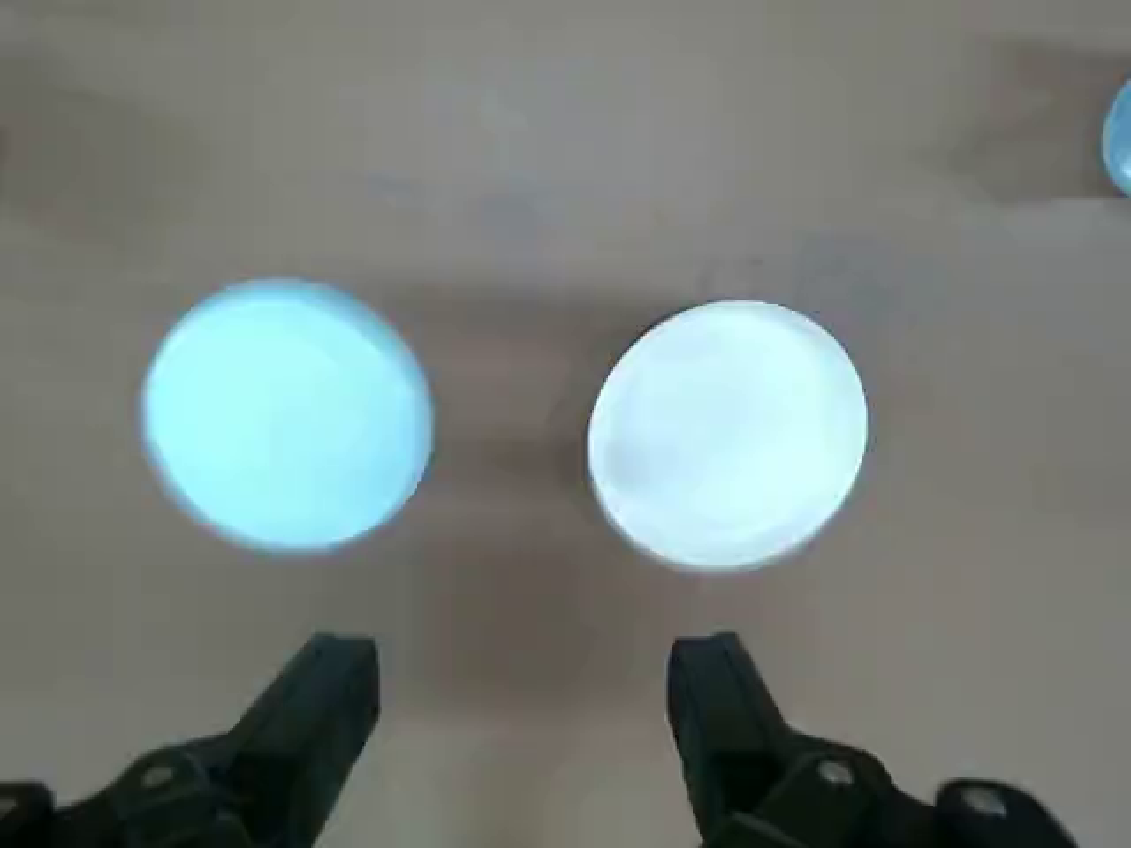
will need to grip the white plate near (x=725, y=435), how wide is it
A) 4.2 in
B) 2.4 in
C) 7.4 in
C
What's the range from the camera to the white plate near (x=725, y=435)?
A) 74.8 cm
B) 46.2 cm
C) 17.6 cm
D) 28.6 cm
B
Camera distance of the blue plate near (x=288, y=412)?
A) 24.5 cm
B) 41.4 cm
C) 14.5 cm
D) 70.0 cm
B
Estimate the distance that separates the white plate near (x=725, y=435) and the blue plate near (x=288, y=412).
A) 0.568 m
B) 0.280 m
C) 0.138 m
B
